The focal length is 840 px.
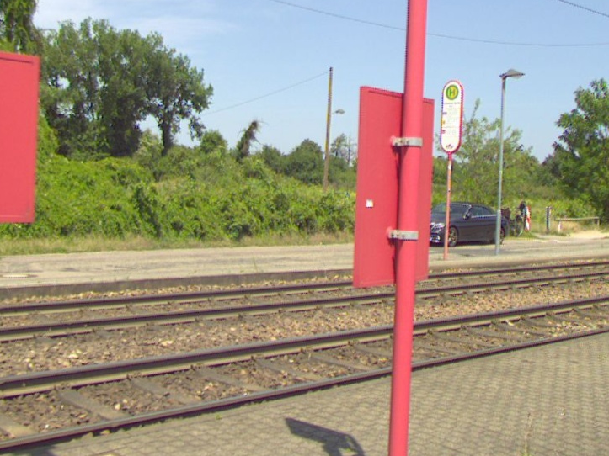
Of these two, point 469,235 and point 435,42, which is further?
point 469,235

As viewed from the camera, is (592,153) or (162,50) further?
(162,50)

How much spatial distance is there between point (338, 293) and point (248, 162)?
57.1 m

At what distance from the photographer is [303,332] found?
9.51 m

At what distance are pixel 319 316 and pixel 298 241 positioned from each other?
14287 millimetres

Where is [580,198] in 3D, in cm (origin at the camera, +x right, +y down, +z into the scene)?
(1351, -140, 4256)

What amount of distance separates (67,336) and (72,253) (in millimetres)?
10427

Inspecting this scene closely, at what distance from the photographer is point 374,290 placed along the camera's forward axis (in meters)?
14.4

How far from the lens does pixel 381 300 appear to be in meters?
12.7

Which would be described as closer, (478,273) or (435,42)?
(435,42)

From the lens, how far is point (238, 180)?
6809cm

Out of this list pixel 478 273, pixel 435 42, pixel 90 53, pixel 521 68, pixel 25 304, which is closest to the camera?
pixel 435 42

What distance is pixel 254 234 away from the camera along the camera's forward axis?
2379 cm

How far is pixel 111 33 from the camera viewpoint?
230ft

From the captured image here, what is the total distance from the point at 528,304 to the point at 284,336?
5.19 meters

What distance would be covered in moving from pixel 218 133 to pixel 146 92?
26.1 feet

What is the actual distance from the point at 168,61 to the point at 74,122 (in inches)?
393

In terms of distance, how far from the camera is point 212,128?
241ft

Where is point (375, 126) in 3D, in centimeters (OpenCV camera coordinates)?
(27, -37, 322)

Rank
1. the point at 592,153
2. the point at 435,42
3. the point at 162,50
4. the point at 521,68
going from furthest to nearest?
the point at 162,50 → the point at 592,153 → the point at 521,68 → the point at 435,42

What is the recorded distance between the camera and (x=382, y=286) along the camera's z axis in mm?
14808

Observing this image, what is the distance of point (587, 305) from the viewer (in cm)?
1302

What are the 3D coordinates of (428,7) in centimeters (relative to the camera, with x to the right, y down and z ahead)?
(48, -83, 331)
